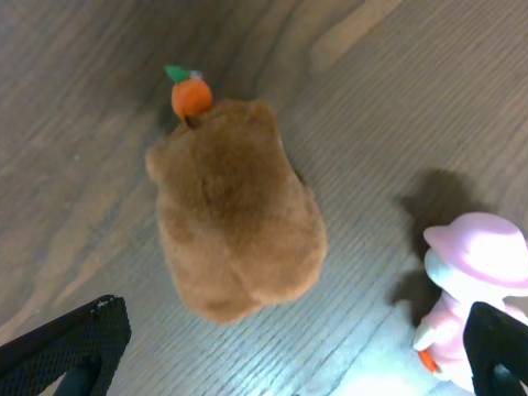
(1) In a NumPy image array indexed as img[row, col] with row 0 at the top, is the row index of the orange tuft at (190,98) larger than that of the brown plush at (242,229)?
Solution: no
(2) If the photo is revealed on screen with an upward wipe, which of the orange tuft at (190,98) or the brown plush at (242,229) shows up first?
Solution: the brown plush
